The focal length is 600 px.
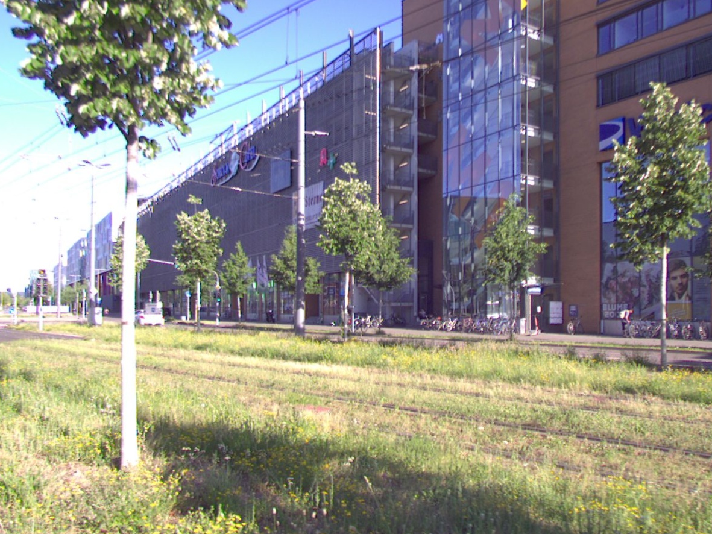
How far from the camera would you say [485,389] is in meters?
11.7

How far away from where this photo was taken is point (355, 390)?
1175 centimetres

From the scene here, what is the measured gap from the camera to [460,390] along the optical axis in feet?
37.2

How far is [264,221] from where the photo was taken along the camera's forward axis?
7011cm

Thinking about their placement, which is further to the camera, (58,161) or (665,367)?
(58,161)

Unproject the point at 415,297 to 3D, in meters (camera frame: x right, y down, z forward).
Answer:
(4.97, 2.45, 49.11)

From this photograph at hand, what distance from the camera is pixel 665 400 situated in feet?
33.8

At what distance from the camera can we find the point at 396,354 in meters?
17.0

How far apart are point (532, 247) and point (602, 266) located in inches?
392

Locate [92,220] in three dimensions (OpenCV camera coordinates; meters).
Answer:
(-20.05, -3.45, 47.30)

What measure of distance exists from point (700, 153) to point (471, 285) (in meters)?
27.6

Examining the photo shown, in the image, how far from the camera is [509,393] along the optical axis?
10.7 meters

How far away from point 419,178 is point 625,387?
42.0 m

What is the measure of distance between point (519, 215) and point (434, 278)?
21.3 meters

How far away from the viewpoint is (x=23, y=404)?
28.6 feet

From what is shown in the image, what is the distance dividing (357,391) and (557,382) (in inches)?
162

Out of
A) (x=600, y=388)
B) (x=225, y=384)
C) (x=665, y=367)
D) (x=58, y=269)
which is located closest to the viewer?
(x=600, y=388)

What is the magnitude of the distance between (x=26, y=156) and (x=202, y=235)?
1168 centimetres

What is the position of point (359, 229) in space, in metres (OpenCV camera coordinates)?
(0.14, -1.30, 21.89)

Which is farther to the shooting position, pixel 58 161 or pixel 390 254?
pixel 390 254

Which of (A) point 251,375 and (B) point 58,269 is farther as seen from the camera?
(B) point 58,269

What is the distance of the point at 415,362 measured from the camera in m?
16.0

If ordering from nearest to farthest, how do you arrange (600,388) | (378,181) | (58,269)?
(600,388) < (378,181) < (58,269)
